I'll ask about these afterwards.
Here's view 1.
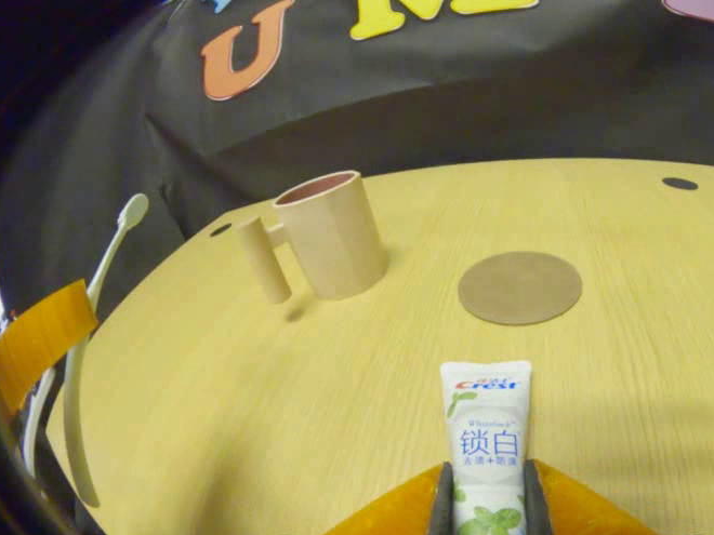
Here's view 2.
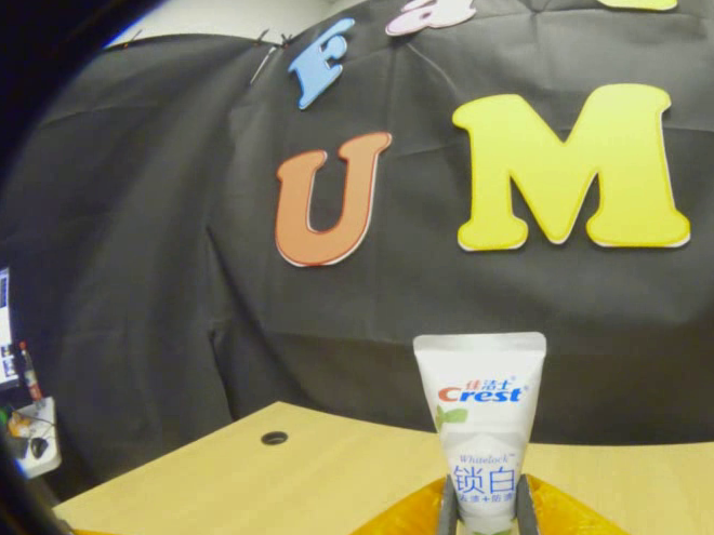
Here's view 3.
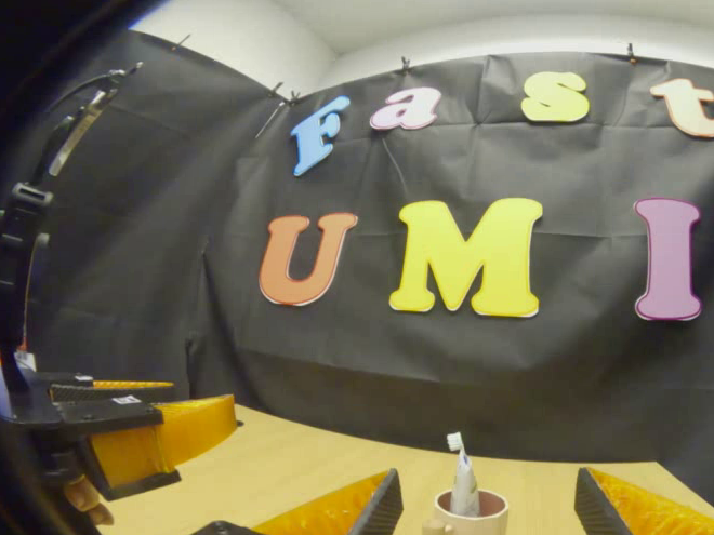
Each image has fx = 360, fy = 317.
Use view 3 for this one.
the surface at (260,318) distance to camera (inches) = 40.6
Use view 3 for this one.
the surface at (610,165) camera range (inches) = 25.8
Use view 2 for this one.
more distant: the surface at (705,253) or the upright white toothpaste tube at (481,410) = surface at (705,253)
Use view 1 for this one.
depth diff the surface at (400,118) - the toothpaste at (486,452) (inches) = 19.2
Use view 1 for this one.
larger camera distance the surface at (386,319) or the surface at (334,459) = surface at (386,319)
